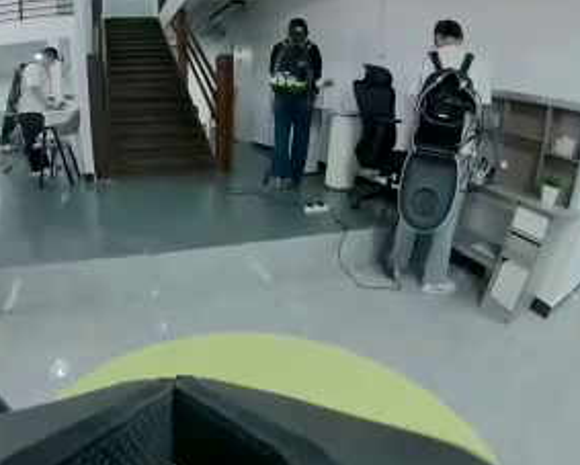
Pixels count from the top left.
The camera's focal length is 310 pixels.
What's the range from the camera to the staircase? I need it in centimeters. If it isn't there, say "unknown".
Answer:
approximately 375cm
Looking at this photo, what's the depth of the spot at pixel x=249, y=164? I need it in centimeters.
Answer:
approximately 369cm
